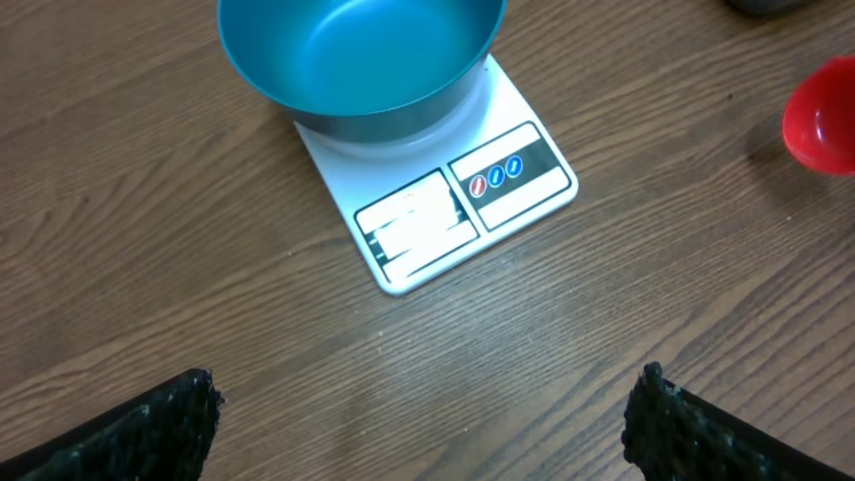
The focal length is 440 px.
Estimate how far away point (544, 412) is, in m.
0.267
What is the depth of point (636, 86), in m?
0.331
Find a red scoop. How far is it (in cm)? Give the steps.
Pixel: (820, 107)
Edges: (818, 71), (818, 170)
Span in the image = 170 - 71 = 99 px
True span ~ 5.7 cm
Distance = focal length * true span / span in the image = 440 * 5.7 / 99 = 25.3 cm
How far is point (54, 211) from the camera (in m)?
0.335
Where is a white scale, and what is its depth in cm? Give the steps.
Pixel: (437, 191)
Edges: (342, 213), (534, 112)
Span in the image = sqrt((534 - 342)**2 + (213 - 112)**2) = 217 px
True span ~ 15.1 cm
Distance = focal length * true span / span in the image = 440 * 15.1 / 217 = 30.6 cm
